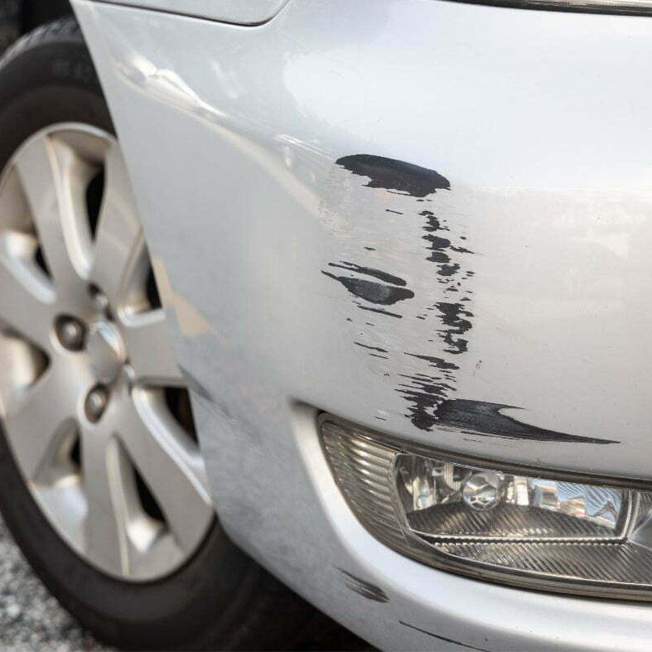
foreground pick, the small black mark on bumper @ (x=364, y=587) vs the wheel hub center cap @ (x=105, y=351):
the small black mark on bumper
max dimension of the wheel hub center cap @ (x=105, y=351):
5.5 cm
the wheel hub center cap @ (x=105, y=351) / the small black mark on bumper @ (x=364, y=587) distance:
38.3 cm
